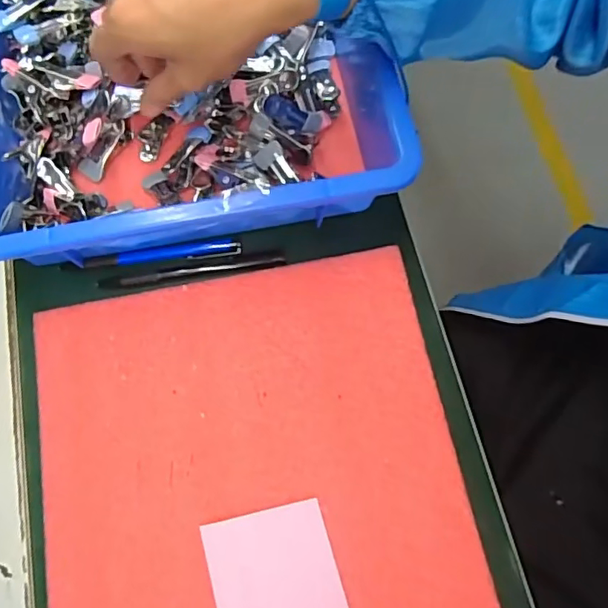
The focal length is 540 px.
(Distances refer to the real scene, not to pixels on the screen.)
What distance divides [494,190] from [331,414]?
37.96 inches

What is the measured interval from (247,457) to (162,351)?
9.0cm

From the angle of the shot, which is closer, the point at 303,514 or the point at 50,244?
the point at 50,244

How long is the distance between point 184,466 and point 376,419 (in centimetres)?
12.8

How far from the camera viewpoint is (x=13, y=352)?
0.365 metres

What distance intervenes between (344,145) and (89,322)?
0.227 metres

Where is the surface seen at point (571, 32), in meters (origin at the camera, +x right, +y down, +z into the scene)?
(0.152, -0.162, 0.349)

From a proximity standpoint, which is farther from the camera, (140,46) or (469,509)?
(469,509)

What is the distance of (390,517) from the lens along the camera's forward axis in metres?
0.350

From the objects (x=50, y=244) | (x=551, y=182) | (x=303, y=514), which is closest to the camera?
(x=50, y=244)

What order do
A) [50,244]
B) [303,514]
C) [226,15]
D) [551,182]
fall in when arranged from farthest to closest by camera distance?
[551,182], [303,514], [50,244], [226,15]

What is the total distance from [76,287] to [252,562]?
8.66 inches

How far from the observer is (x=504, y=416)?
534mm

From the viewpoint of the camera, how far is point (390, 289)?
0.386 meters

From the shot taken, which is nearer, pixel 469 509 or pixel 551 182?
pixel 469 509

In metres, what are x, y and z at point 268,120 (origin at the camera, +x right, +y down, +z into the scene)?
(-0.029, -0.133, 0.383)

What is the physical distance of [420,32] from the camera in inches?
12.04

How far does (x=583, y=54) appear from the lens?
0.356 m

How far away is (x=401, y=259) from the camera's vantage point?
39.0 cm

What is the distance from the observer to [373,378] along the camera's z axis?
37.5 centimetres

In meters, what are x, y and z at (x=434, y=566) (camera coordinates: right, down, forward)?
(0.069, 0.150, 0.345)

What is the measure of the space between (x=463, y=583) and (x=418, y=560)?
26 millimetres

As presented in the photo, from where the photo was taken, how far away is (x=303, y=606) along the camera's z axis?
1.091 ft
